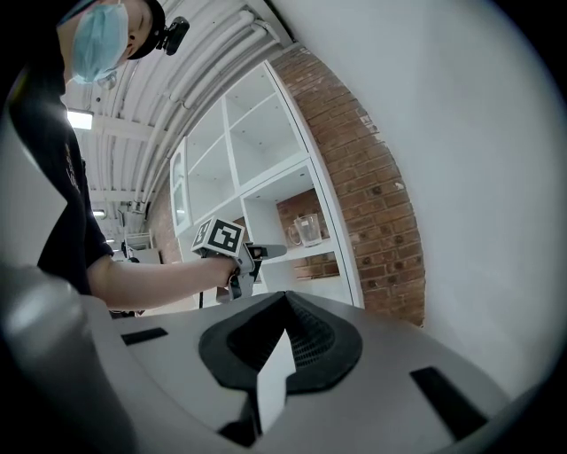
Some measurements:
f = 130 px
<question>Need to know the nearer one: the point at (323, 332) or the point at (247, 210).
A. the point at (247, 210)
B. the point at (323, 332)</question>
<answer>B. the point at (323, 332)</answer>
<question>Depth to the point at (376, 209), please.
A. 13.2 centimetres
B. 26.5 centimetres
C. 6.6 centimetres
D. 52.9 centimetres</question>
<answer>D. 52.9 centimetres</answer>
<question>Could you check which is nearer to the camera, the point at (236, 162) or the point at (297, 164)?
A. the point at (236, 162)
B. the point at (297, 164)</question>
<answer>B. the point at (297, 164)</answer>
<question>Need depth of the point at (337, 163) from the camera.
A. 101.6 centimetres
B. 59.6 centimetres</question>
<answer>B. 59.6 centimetres</answer>
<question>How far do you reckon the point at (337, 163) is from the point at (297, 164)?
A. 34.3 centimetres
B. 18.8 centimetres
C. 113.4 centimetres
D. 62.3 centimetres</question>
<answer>A. 34.3 centimetres</answer>
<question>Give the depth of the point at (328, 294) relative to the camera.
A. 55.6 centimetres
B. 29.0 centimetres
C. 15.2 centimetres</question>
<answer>A. 55.6 centimetres</answer>
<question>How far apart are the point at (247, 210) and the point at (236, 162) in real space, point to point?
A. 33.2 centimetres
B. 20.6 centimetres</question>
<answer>B. 20.6 centimetres</answer>
